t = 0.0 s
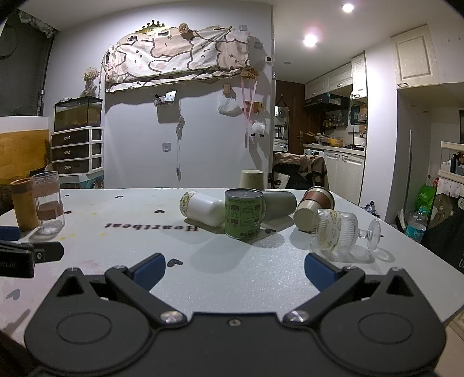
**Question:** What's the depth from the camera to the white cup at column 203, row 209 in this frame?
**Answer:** 16.8 inches.

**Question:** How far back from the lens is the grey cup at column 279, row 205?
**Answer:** 18.3 inches.

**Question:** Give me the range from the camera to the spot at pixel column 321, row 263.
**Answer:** 4.2 inches.

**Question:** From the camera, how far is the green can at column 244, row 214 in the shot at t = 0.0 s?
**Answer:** 15.1 inches.

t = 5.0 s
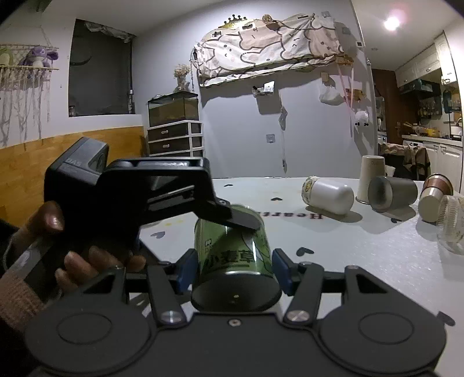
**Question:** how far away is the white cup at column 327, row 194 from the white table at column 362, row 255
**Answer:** 6.0 inches.

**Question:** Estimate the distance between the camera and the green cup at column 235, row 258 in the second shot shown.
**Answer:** 4.7 inches.

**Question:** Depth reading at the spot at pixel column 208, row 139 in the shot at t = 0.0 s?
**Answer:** 50.2 inches.

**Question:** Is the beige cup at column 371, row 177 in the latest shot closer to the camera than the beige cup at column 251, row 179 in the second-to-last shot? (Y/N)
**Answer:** Y.

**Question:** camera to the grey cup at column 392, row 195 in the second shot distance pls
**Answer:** 12.7 inches.

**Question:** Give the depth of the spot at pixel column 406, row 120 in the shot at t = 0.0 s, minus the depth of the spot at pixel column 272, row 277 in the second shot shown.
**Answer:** 44.7 inches.

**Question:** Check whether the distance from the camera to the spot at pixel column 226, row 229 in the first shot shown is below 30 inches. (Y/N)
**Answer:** Y.

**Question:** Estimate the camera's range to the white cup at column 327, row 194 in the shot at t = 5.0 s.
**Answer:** 14.6 inches.

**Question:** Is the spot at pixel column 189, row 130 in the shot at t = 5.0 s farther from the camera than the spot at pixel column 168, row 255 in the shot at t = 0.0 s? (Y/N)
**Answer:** Y.

